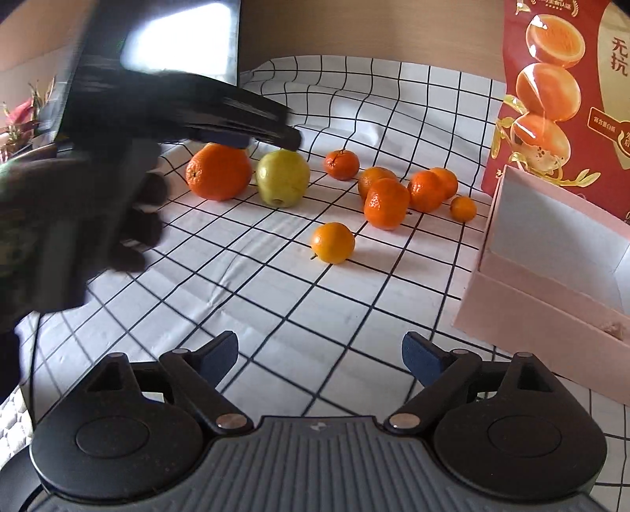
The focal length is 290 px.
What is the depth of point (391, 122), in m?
0.369
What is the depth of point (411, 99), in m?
0.383
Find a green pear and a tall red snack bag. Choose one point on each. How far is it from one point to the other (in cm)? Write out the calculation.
Green pear: pixel (283, 175), depth ≈ 28.2 cm
Tall red snack bag: pixel (545, 143), depth ≈ 23.5 cm
Offset in the image plane ≈ 29.6 cm
Depth offset = 28.2 − 23.5 = 4.7 cm
Total distance = √(offset in the image plane² + depth offset²) = √(29.6² + 4.7²) = 30.0 cm
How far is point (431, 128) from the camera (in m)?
0.365
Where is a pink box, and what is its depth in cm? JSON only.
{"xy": [547, 290], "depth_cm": 12.9}
